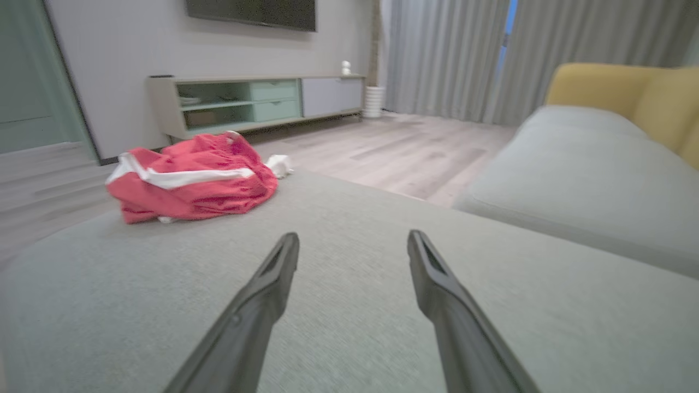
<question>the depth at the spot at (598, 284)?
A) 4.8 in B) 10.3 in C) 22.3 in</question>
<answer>B</answer>
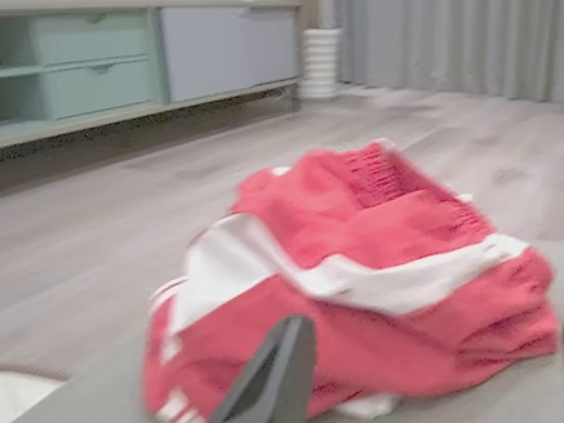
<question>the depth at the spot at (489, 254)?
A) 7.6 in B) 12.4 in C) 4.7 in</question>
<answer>B</answer>
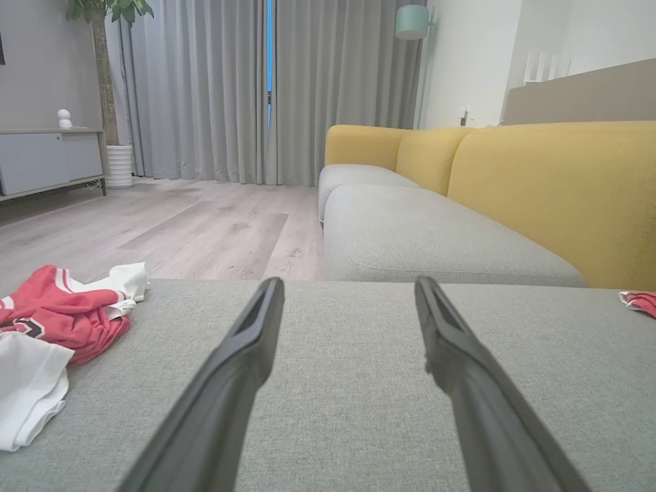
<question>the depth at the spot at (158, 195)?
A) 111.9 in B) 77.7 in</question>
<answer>A</answer>
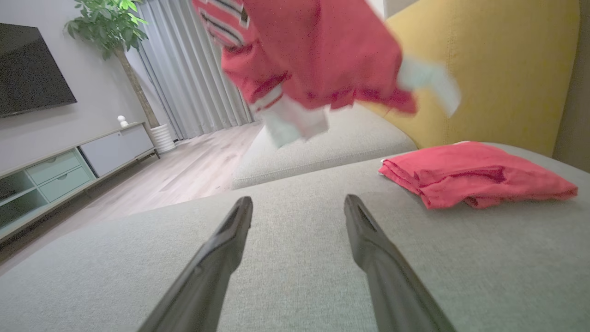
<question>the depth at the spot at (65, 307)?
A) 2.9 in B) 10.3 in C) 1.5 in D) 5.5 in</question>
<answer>B</answer>
